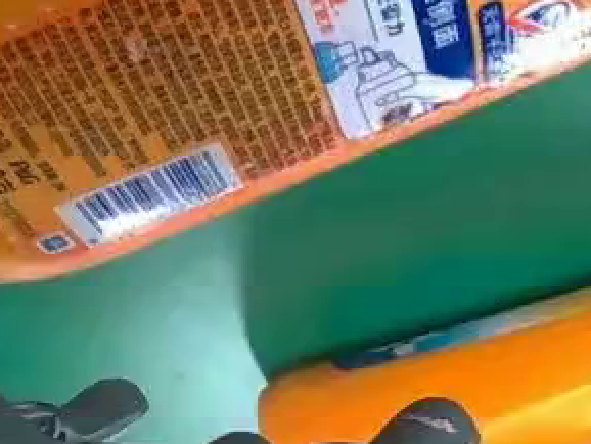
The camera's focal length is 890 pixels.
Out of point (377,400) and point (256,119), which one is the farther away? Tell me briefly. point (377,400)
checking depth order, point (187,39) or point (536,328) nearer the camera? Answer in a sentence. The nearer one is point (187,39).
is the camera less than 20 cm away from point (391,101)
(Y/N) Y
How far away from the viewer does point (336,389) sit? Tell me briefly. Around 35.2 cm.
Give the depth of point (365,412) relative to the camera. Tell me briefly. About 34.4 cm from the camera.
